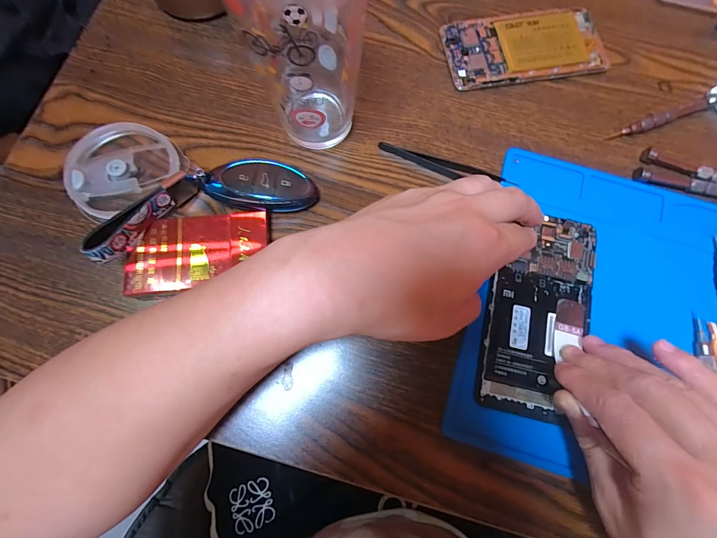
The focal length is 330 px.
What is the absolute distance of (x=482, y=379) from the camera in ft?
0.748

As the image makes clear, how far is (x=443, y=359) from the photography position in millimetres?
234

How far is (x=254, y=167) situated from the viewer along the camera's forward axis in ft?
0.796

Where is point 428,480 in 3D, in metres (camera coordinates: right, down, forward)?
(0.045, 0.138, 0.216)

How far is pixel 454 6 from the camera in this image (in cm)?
31.3

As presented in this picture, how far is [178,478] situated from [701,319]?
587 mm

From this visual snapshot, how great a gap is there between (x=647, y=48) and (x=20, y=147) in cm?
55.2

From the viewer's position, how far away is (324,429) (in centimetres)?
22.6

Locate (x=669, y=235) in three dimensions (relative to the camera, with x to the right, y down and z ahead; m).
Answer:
(0.246, -0.027, 0.261)

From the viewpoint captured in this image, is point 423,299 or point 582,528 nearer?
point 423,299

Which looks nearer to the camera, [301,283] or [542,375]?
[301,283]

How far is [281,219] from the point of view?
0.855ft

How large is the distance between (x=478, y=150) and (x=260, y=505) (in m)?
0.457

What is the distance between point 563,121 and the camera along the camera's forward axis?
0.935ft

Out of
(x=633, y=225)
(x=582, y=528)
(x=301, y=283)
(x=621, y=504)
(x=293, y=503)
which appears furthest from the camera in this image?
(x=293, y=503)

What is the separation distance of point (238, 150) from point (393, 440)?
251 millimetres

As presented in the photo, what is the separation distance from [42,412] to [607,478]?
0.947ft

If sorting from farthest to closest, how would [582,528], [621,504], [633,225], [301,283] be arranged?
[633,225], [582,528], [621,504], [301,283]

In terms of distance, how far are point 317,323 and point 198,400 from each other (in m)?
0.070

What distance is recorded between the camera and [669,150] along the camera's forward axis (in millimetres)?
279

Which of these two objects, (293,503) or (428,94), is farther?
(293,503)

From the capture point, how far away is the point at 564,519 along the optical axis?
21.2cm

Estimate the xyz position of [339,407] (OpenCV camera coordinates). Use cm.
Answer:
(-1.4, 9.6, 23.0)
